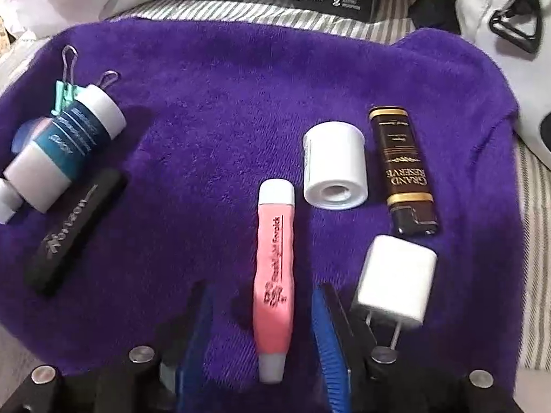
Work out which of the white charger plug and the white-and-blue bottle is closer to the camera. Should be the white charger plug.
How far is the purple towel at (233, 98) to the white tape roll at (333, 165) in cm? The distance is about 9 cm.
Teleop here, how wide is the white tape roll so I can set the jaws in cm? 3 cm
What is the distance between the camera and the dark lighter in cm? That's 15 cm.
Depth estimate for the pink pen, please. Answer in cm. About 13 cm.
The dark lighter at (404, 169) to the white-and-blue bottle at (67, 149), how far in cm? Roughly 18 cm.
